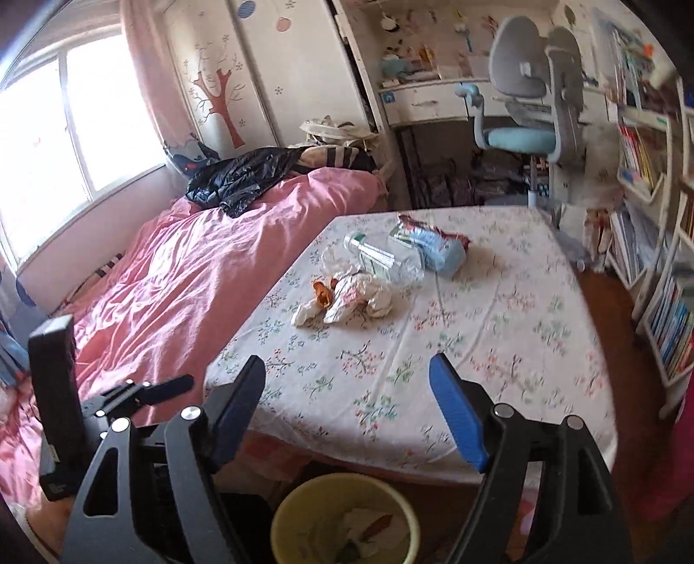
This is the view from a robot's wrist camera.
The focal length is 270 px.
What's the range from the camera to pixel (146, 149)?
117.8 cm
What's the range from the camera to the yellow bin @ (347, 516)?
43.6 cm
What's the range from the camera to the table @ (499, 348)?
24.9 cm
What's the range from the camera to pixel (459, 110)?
98.3 cm
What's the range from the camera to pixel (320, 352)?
32.5 cm
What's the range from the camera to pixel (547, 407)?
17.5 cm
